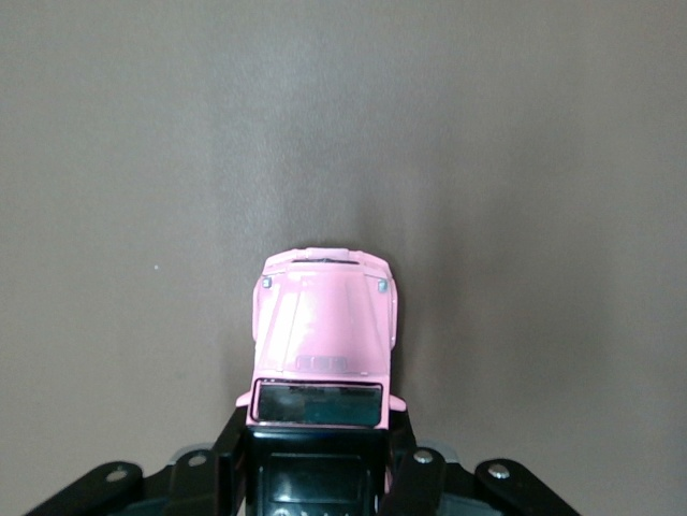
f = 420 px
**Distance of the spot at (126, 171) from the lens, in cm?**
16.5 cm

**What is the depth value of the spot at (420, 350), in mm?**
167 mm

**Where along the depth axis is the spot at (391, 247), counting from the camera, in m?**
0.163 m

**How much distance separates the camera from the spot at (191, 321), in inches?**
6.7 in

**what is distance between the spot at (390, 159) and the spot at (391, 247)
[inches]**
1.3 in

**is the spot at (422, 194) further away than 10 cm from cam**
yes

